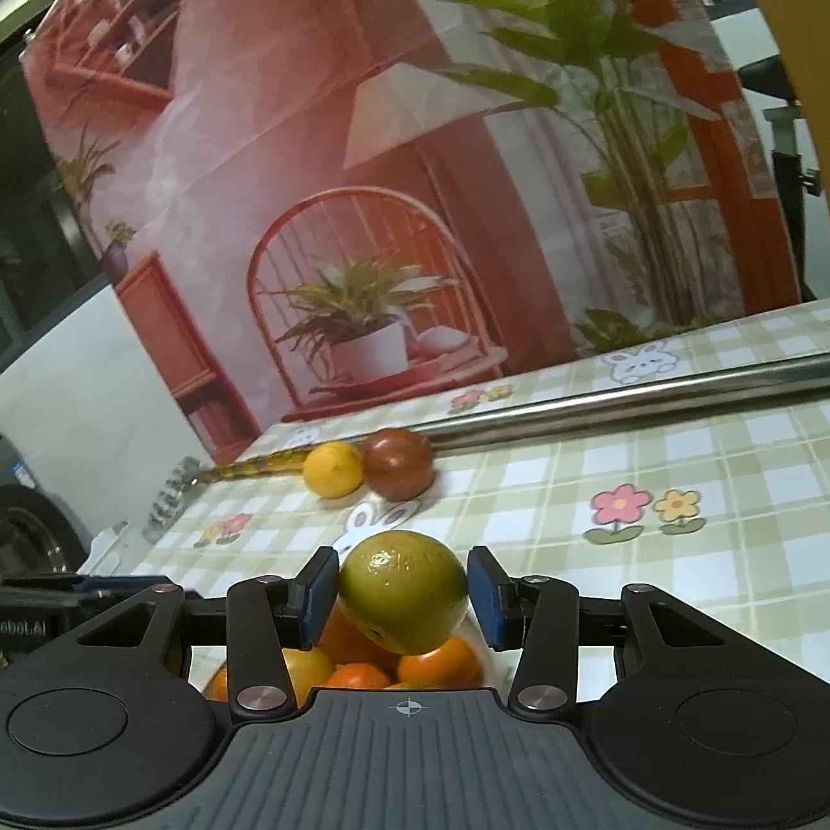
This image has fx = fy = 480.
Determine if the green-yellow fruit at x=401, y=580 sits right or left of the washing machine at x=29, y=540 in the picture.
right
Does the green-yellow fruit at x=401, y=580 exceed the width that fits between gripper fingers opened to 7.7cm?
nope
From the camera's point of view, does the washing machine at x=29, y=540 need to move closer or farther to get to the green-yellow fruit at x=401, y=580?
closer
